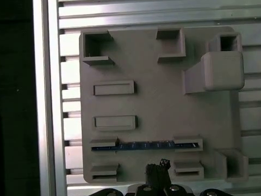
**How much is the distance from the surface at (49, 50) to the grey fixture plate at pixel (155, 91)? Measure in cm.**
16.3 centimetres

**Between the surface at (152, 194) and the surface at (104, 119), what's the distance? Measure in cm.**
18.9 centimetres

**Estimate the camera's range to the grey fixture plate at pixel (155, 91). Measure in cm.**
29.4 centimetres

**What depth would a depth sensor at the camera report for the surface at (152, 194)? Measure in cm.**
10.9 centimetres

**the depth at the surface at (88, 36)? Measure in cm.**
27.4 centimetres

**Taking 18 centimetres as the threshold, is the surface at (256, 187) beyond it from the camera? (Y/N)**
Y

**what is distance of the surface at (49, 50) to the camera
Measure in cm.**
31.4 centimetres

